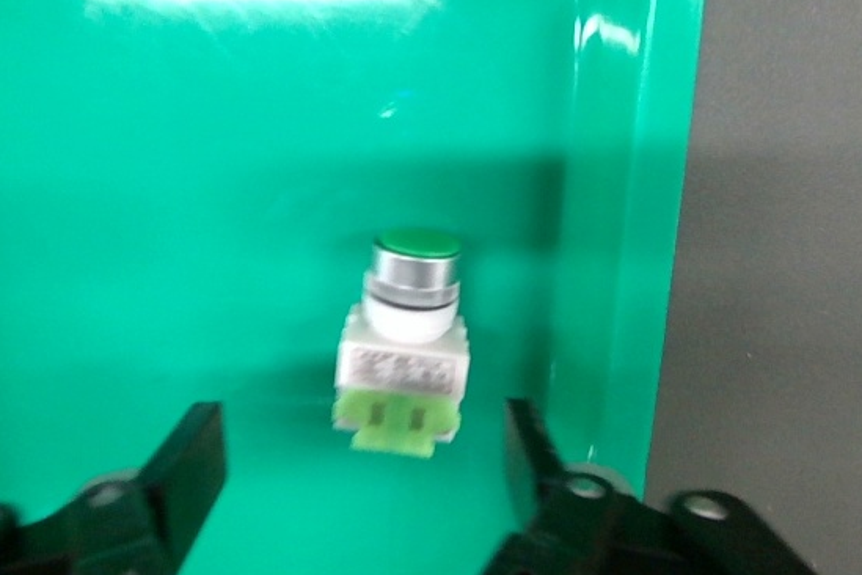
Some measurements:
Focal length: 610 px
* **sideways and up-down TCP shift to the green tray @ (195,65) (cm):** left 5, up 11
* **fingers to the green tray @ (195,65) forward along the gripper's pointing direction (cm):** 3
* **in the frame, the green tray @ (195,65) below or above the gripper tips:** above
